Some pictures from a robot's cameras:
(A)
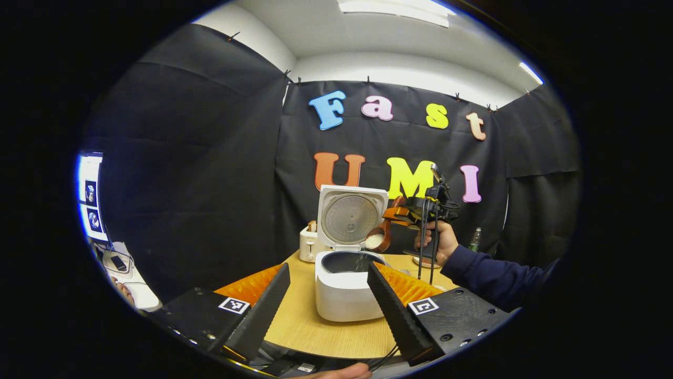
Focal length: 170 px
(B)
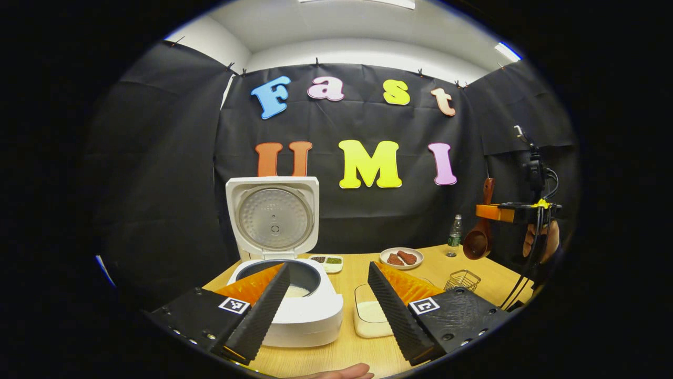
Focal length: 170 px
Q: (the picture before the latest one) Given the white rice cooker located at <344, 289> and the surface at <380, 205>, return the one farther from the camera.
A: the surface at <380, 205>
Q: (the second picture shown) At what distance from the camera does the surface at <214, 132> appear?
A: roughly 27 in
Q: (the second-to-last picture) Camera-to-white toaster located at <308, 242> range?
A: roughly 26 in
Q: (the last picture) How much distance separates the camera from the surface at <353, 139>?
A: roughly 32 in
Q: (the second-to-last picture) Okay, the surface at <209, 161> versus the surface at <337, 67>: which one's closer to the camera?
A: the surface at <209, 161>
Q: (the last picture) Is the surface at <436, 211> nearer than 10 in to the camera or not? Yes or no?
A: no
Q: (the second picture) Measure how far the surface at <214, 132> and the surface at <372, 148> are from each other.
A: roughly 35 in
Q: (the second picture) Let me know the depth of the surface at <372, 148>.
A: roughly 32 in
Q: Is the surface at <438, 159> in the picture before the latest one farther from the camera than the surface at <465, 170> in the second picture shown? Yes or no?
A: yes
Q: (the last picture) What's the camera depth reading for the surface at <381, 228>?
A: roughly 32 in
